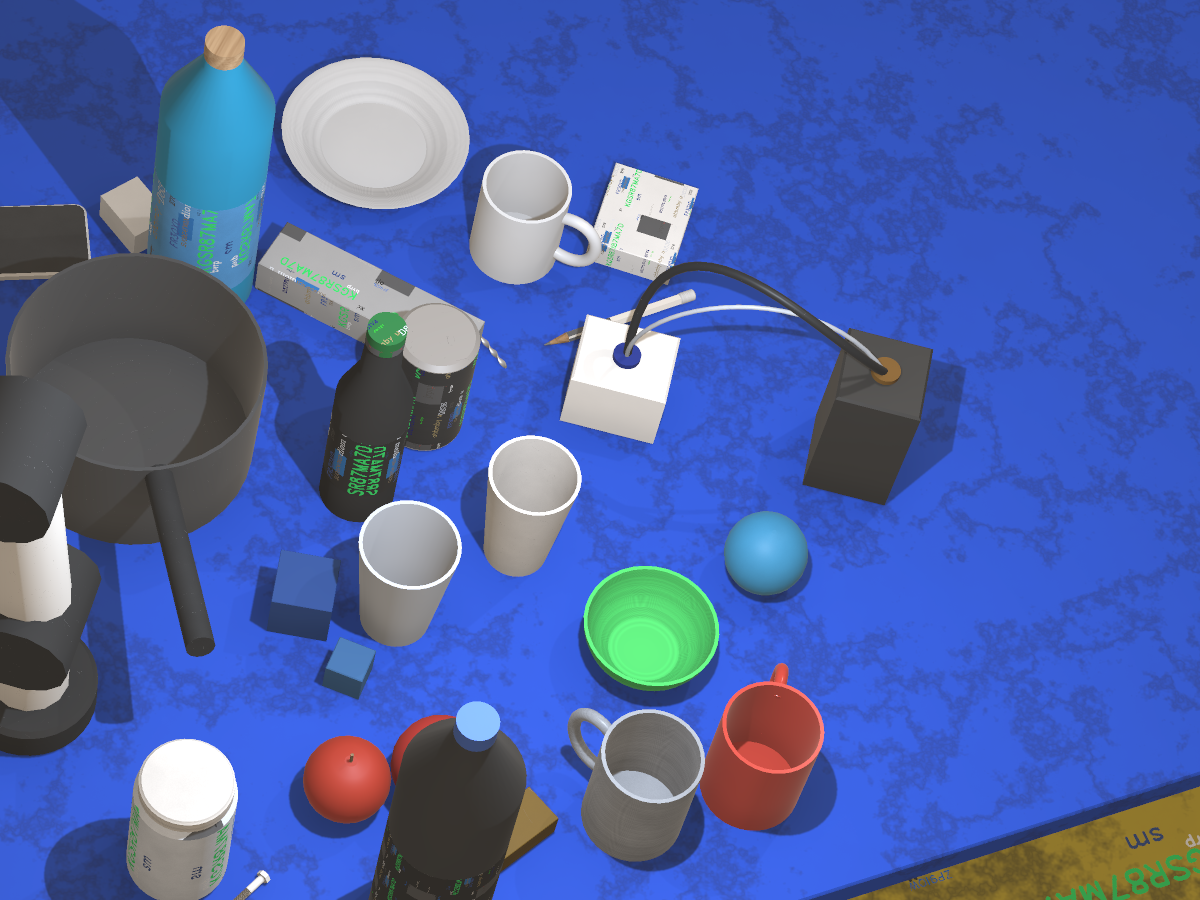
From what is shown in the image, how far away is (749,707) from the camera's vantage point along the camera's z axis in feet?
9.089

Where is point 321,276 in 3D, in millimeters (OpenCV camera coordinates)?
(-226, -141, 2950)

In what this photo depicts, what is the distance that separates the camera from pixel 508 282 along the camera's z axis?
3019 mm

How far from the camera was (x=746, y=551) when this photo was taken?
285.1 centimetres

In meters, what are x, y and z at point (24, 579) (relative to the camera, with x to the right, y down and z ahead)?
(-0.403, 0.091, 2.544)

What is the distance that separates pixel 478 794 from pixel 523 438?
16.31 inches

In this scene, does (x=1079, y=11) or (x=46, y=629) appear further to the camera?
(x=1079, y=11)

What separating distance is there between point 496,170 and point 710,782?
0.558 meters

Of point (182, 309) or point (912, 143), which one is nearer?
point (182, 309)

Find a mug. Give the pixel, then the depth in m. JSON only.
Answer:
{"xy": [638, 781], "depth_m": 2.787}

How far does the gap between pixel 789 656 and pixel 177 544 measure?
0.505m

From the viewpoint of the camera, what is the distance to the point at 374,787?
2697 millimetres

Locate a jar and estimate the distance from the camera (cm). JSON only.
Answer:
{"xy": [181, 820], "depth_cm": 256.9}

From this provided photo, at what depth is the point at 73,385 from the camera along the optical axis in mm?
2897

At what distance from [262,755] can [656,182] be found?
24.85 inches

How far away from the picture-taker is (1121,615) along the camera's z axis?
2941mm

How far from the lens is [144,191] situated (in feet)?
9.774

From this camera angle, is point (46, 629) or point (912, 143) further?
point (912, 143)

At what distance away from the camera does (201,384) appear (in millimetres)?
2916
